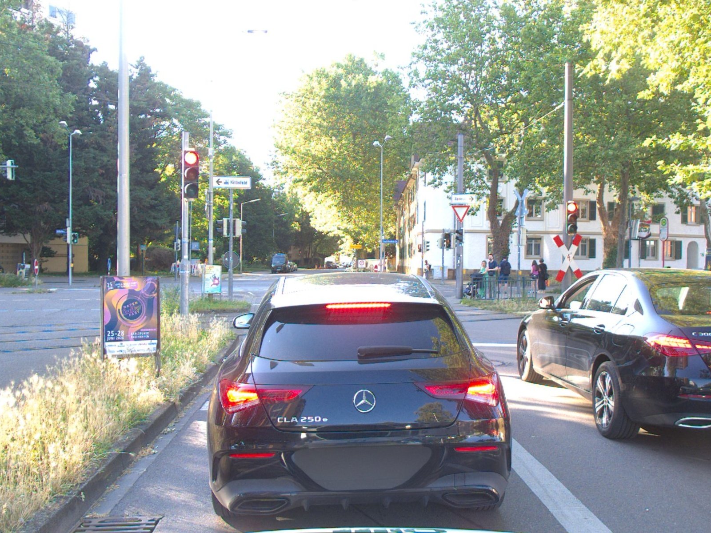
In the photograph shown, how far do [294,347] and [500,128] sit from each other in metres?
43.3

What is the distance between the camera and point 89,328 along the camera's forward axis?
55.5 ft

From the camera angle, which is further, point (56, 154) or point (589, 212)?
point (589, 212)

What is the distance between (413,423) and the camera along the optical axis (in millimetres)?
3526

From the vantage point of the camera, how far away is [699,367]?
5367 mm

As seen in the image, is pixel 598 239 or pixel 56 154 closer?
pixel 56 154

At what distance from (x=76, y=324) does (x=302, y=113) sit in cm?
4952

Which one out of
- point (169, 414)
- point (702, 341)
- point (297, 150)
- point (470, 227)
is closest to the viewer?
point (702, 341)

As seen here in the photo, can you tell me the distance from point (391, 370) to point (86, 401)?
3852mm

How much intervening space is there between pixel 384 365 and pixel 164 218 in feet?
190

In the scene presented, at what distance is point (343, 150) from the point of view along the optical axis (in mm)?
60730

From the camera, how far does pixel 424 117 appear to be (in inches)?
1637

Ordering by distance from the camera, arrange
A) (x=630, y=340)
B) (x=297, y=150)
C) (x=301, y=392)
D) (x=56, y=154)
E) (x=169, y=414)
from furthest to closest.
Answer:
(x=297, y=150) → (x=56, y=154) → (x=169, y=414) → (x=630, y=340) → (x=301, y=392)

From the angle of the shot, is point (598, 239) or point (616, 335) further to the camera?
point (598, 239)

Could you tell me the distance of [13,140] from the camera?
5242cm

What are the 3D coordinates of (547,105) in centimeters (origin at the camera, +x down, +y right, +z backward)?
(-750, 942, -3517)

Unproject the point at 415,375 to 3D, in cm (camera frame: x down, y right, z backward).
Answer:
(53, 31, -365)

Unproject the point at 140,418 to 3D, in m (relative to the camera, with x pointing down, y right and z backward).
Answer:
(1.28, -1.90, -6.33)

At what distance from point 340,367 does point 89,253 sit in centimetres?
7656

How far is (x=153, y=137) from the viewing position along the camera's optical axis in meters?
61.4

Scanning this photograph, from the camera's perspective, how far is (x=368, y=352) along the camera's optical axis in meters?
3.70

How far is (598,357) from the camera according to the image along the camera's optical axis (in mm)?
6697

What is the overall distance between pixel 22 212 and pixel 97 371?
2009 inches
